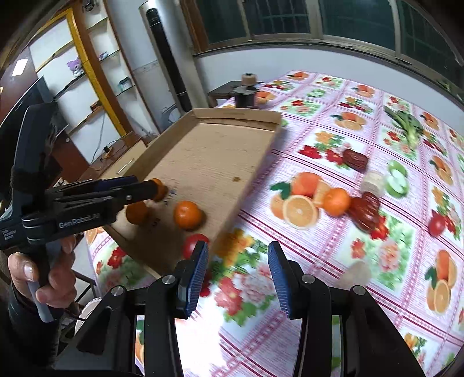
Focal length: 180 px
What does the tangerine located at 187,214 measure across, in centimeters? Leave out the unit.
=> 3.5
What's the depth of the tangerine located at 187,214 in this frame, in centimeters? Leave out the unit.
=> 19.8
